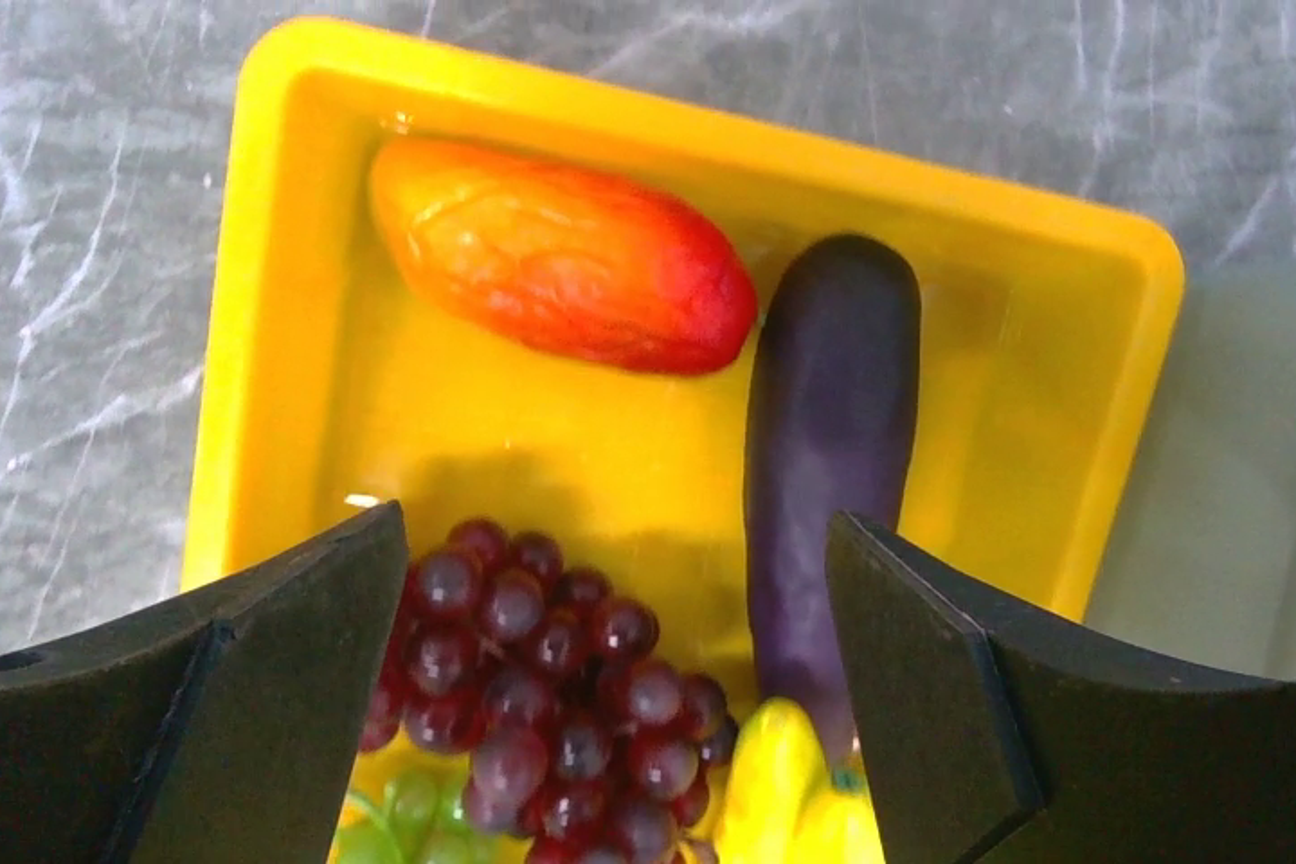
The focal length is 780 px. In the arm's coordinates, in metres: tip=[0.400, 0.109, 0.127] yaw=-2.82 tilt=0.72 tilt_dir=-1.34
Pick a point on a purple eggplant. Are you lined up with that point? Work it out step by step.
Purple eggplant: pixel (836, 360)
Spot straight below the gripper: (605, 434)
Gap right in the image ≈ 0.066 m
Gap up in the image ≈ 0.027 m
Image right, in the arm's axes = (cos(yaw), sin(yaw)) = (cos(-2.82), sin(-2.82)) = (-0.949, -0.316)
Image up, in the arm's axes = (-sin(yaw), cos(yaw)) = (0.316, -0.949)
Move = gap right · image right + gap up · image up = 0.066 · (-0.949, -0.316) + 0.027 · (0.316, -0.949) = (-0.054, -0.046) m
Target = tip + move = (0.400, 0.109) + (-0.054, -0.046) = (0.346, 0.063) m
Length of the move = √((-0.054)² + (-0.046)²) = 0.071 m
Lined up (within 0.02 m)? 0.071 ≥ 0.02, so no
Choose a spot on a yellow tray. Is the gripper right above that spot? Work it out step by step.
Yellow tray: pixel (369, 400)
Spot straight below the gripper: (605, 434)
Gap right in the image ≈ -0.076 m
Gap up in the image ≈ 0.013 m
Image right, in the arm's axes = (cos(yaw), sin(yaw)) = (cos(-2.82), sin(-2.82)) = (-0.949, -0.316)
Image up, in the arm's axes = (-sin(yaw), cos(yaw)) = (0.316, -0.949)
Move = gap right · image right + gap up · image up = -0.076 · (-0.949, -0.316) + 0.013 · (0.316, -0.949) = (0.076, 0.012) m
Target = tip + move = (0.400, 0.109) + (0.076, 0.012) = (0.476, 0.121) m
Length of the move = √(0.076² + 0.012²) = 0.077 m
Lined up (within 0.02 m)? 0.077 ≥ 0.02, so no
